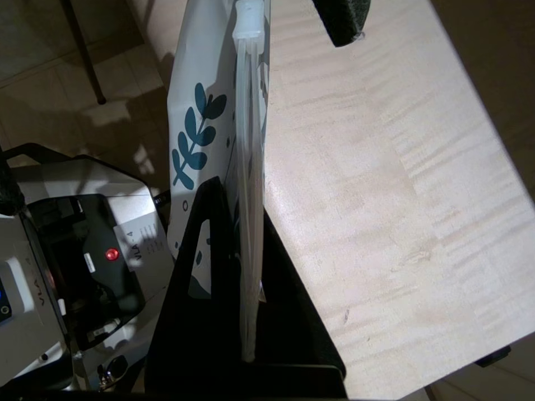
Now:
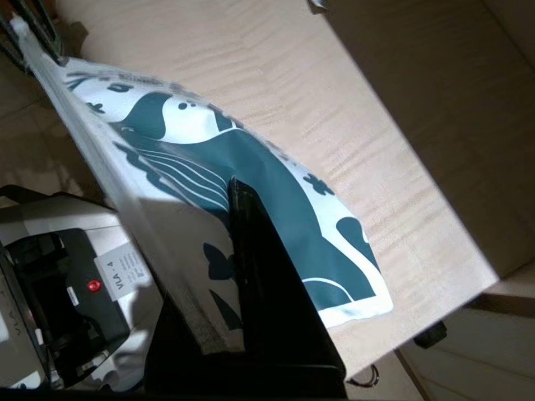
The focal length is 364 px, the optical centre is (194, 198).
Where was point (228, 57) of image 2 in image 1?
[308, 26]
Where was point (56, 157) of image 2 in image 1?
[78, 117]
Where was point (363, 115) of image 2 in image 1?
[454, 107]
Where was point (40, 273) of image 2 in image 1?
[58, 236]
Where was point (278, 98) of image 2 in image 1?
[360, 79]
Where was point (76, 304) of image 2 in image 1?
[92, 271]
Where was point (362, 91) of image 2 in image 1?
[456, 79]
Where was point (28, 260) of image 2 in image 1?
[47, 221]
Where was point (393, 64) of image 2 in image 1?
[496, 49]
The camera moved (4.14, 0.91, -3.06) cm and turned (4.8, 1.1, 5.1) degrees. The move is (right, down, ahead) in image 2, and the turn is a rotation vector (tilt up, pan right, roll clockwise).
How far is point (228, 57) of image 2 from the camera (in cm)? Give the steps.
Match in image 1: (308, 26)
Lens distortion: small
Without the rotation = (308, 26) rotated by (-4.8, -1.1, -5.1) degrees = (283, 54)
Shift in x = 283 − 228 = 55 px
Pixels from centre = 283 − 194 = 89 px
Depth = (focal length × move right − pixels from centre × move ahead) ÷ shift = (364 × 4.14 − 89 × (-3.06)) ÷ 55 = (1506.96 − (-272.34)) ÷ 55 = 1779.3 ÷ 55 = 32.4 cm
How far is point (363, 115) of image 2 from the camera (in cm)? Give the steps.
Match in image 1: (454, 107)
Lens distortion: small
Without the rotation = (454, 107) rotated by (-4.8, -1.1, -5.1) degrees = (431, 118)
Shift in x = 431 − 363 = 68 px
Pixels from centre = 431 − 194 = 237 px
Depth = (focal length × move right − pixels from centre × move ahead) ÷ shift = (364 × 4.14 − 237 × (-3.06)) ÷ 68 = (1506.96 − (-725.22)) ÷ 68 = 2232.18 ÷ 68 = 32.8 cm
